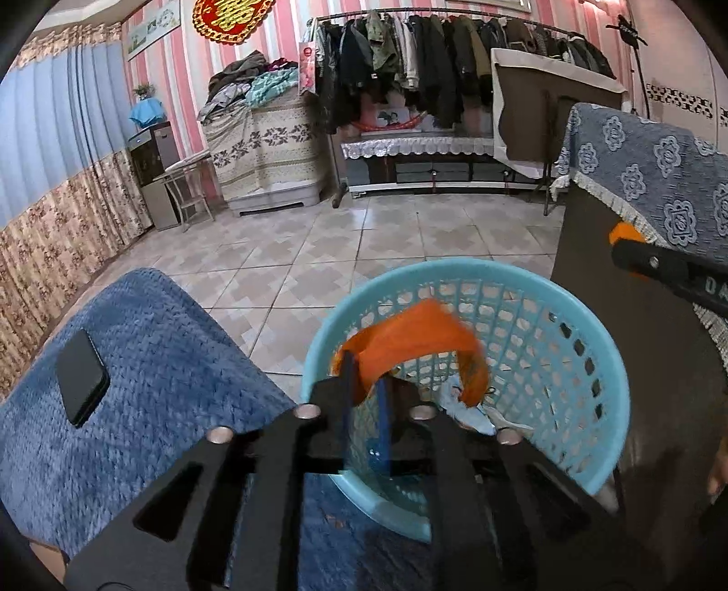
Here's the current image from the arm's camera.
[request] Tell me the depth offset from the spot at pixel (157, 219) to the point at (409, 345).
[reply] Roughly -204.7 cm
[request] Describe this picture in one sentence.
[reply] A black gripper holds an orange piece of fabric over a plastic basket in a tiled room with striped walls, a rack of clothes and a blue textured cover in the foreground.
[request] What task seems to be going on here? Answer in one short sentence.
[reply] A gripper seems to be moving a piece of cloth into or out of a basket.
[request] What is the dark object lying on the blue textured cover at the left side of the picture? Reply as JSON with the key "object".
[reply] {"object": "a flat black rectangular object with rounded corners that looks like a smartphone"}
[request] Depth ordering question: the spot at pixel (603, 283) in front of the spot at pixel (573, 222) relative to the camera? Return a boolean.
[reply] True
